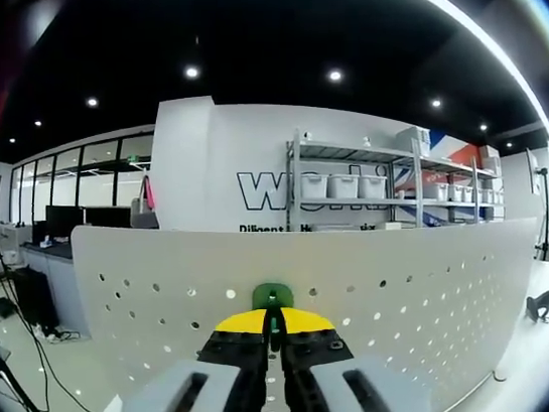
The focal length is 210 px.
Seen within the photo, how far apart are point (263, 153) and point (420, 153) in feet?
6.709

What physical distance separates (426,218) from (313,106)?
7.951 feet

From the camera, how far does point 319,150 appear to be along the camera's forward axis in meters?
2.245

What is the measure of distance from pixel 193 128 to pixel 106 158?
212.5 cm

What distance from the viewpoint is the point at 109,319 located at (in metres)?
0.114

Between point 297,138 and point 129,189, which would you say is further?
point 129,189

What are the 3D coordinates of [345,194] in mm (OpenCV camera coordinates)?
(709, -112, 2063)

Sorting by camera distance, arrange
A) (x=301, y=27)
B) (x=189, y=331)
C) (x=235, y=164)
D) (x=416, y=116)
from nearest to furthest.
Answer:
1. (x=189, y=331)
2. (x=301, y=27)
3. (x=235, y=164)
4. (x=416, y=116)

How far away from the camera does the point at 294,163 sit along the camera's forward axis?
1949 millimetres

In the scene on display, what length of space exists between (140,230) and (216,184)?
8.168ft

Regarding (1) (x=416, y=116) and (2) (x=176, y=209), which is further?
(1) (x=416, y=116)

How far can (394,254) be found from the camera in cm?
13.0

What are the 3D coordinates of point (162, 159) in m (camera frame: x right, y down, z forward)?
(-1.322, -0.555, 2.241)

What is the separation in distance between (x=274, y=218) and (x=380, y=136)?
196.1 cm

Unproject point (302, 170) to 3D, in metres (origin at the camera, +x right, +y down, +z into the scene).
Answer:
(0.353, -0.440, 2.628)

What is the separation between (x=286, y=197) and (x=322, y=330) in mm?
2517

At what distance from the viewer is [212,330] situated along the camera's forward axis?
120mm

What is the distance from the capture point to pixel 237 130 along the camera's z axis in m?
2.573

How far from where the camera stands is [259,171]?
2576 mm

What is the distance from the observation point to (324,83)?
2.625 meters

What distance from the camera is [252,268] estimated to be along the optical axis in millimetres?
123

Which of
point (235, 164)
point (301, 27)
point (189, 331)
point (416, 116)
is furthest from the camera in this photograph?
point (416, 116)
